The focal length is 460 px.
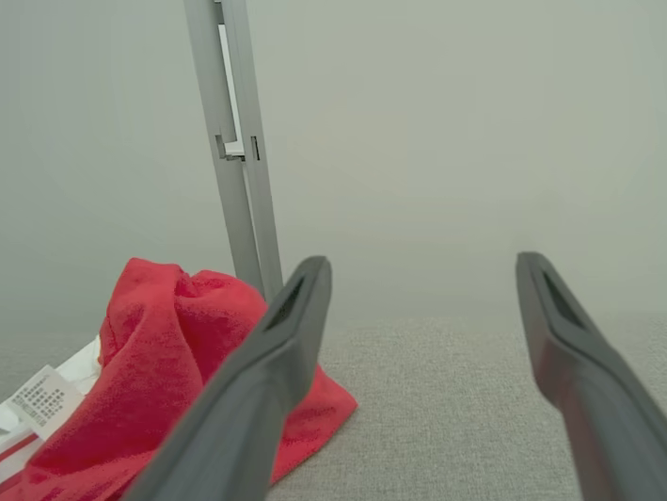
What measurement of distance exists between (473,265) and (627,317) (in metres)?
0.313

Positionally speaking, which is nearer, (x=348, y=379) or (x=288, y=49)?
(x=348, y=379)

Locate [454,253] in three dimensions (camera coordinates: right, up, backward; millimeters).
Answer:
(193, -6, -719)

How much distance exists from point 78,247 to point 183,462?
81.5 centimetres

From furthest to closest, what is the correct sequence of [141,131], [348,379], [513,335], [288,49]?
1. [141,131]
2. [288,49]
3. [513,335]
4. [348,379]

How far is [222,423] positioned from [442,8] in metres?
0.643

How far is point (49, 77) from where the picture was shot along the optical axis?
2.267ft

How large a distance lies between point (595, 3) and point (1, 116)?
33.39 inches

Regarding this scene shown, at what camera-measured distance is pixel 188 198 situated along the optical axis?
740 mm

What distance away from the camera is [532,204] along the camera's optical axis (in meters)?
0.678

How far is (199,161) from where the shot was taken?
716 millimetres

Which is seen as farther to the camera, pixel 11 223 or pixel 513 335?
pixel 11 223

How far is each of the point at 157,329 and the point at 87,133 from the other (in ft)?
1.880

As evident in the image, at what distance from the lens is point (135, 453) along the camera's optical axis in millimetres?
252

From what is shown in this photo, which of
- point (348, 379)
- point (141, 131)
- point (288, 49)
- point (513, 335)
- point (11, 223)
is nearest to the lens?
point (348, 379)

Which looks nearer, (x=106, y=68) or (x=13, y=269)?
(x=106, y=68)

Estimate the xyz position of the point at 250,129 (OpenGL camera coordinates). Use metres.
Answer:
(-0.115, 0.172, -0.678)

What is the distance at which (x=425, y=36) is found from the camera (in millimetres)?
604

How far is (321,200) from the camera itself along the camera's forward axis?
0.707 metres

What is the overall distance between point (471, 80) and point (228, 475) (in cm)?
64.8

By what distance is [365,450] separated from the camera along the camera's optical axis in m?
0.294

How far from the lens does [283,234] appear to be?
0.735m

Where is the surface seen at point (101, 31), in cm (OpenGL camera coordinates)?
(-31.1, 29.6, -66.0)
